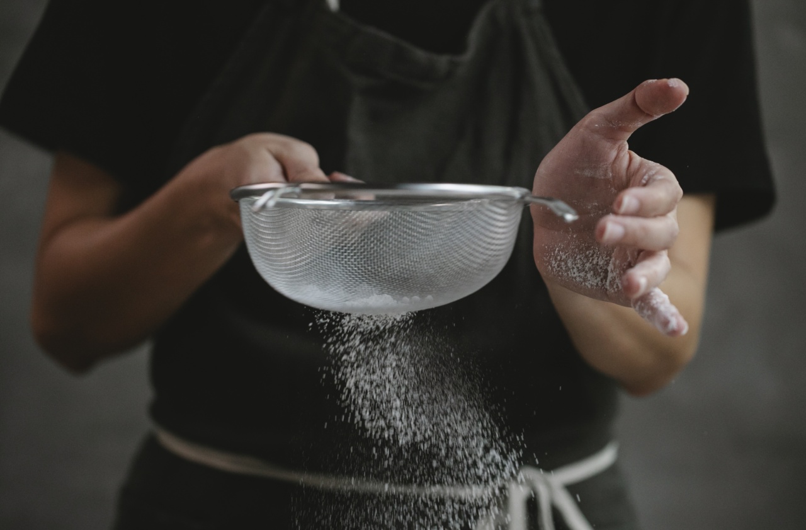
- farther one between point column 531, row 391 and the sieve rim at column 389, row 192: Point column 531, row 391.
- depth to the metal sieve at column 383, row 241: 23.5 inches.
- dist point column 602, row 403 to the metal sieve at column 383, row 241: 12.9 inches.
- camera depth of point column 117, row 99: 33.9 inches.
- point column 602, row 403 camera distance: 31.6 inches.
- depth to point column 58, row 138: 33.8 inches.
